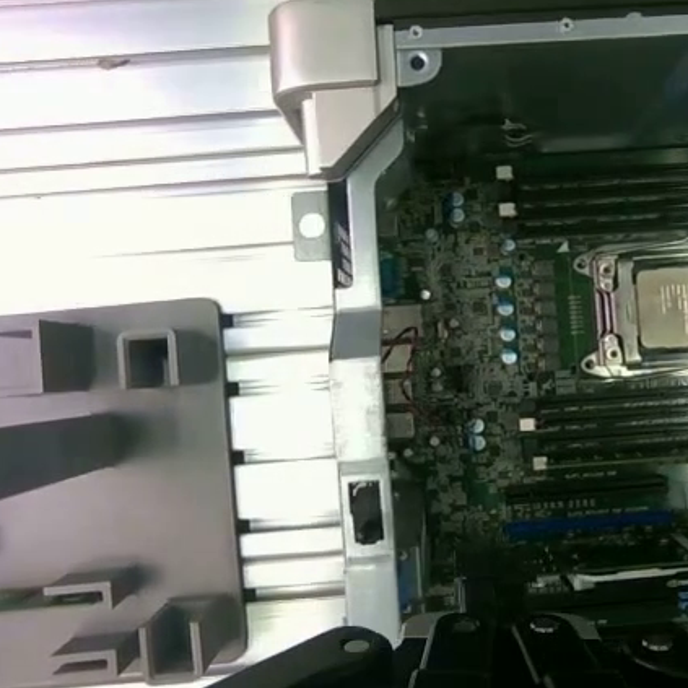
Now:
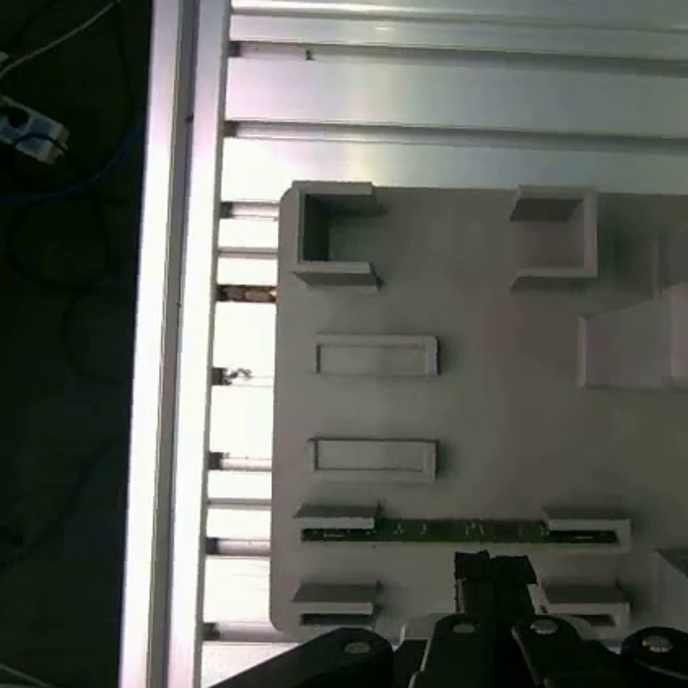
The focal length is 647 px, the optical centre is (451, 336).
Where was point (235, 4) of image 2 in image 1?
out of view
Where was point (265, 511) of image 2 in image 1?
out of view
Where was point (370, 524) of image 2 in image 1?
out of view
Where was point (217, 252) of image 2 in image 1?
out of view
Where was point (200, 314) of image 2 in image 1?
out of view
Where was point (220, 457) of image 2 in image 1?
out of view
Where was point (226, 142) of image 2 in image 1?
out of view
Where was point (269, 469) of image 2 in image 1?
out of view
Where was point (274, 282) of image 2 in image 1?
out of view
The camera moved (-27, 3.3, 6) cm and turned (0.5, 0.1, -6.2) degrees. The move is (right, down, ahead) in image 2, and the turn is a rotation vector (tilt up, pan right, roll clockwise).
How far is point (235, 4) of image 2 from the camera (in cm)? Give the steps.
In image 1: out of view, so can't triangulate
Depth: about 31.2 cm
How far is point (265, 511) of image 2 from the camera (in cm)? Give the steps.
In image 1: out of view, so can't triangulate
Depth: about 30.2 cm
